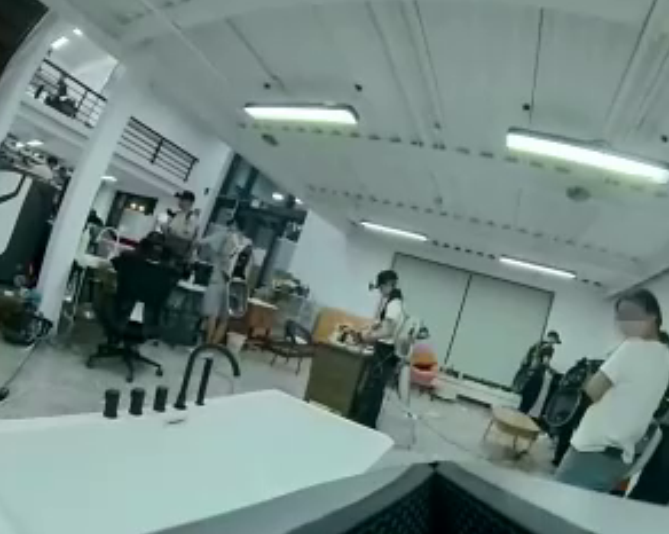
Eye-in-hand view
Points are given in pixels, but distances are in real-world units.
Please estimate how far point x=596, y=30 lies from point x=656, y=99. 0.6 metres.
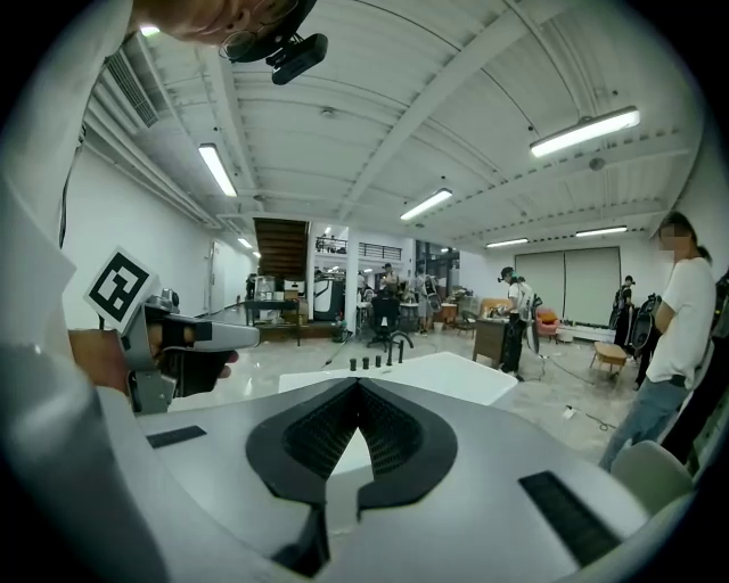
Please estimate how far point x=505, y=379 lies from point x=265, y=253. 5.3 metres.
